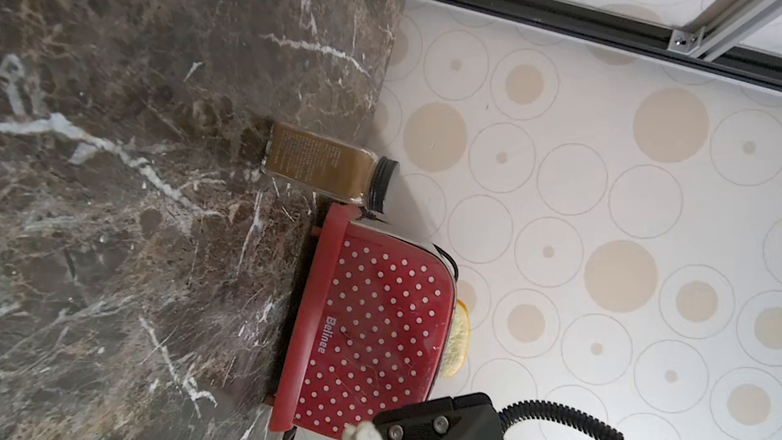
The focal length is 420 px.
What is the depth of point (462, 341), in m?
0.559
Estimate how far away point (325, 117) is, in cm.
44.4
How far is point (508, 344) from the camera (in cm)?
67.8
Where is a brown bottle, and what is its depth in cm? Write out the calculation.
Position in the image: (344, 171)
Edges: (268, 147), (388, 186)
Size in the image = √((388 - 268)² + (186 - 147)²) = 126 px
Actual size ≈ 10.2 cm
Depth = focal length × actual size / size in the image = 420 × 10.2 / 126 = 34.0 cm
